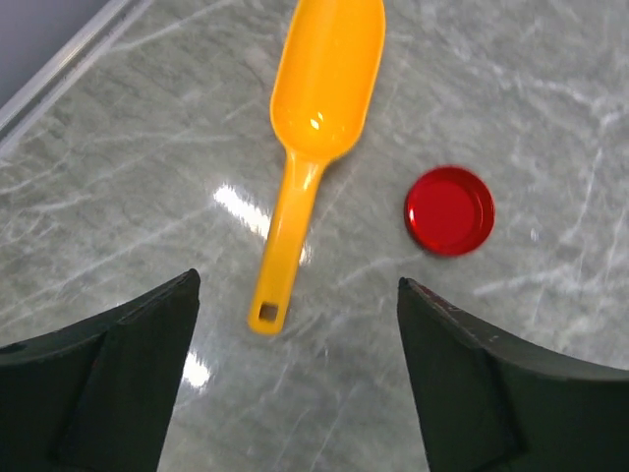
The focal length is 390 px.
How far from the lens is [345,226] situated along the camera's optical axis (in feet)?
0.891

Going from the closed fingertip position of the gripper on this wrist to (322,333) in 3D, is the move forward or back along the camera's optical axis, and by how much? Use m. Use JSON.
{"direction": "forward", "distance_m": 0.113}

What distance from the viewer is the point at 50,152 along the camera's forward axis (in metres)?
0.252

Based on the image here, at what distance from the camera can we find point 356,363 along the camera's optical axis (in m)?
0.263

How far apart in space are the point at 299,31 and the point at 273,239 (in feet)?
0.410

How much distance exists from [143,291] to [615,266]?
34.8cm

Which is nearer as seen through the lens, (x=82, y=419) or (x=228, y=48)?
(x=82, y=419)

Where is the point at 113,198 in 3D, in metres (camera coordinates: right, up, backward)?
(-0.133, 0.027, -0.254)

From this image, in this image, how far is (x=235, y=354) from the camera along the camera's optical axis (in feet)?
0.833

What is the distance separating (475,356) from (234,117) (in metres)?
0.236

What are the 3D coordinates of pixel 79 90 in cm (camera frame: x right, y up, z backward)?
(-15.9, 10.0, -25.8)

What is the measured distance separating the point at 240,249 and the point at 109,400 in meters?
0.177

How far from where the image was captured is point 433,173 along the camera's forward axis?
10.77 inches

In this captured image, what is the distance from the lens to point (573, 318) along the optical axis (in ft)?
0.939

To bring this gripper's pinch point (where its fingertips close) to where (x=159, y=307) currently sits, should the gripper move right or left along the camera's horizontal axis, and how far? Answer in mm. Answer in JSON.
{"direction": "left", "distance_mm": 39}

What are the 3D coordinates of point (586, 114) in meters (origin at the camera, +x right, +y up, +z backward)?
(0.219, 0.099, -0.305)

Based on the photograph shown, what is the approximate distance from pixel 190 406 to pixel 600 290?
12.24 inches

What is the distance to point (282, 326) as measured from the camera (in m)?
0.259

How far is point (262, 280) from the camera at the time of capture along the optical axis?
23.4 cm

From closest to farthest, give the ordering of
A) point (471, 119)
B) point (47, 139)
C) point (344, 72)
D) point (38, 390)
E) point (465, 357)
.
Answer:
point (38, 390) → point (465, 357) → point (344, 72) → point (47, 139) → point (471, 119)

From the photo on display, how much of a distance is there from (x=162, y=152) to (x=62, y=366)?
0.216m

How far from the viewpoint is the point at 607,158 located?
0.996ft

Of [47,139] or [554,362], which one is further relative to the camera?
[47,139]

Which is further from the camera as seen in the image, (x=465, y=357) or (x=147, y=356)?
(x=147, y=356)

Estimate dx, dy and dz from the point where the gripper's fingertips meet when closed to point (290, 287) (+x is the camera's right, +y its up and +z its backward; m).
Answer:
(-0.008, -0.012, -0.087)

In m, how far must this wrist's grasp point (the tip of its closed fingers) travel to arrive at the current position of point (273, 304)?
0.093

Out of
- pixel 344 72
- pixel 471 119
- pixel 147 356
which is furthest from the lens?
pixel 471 119
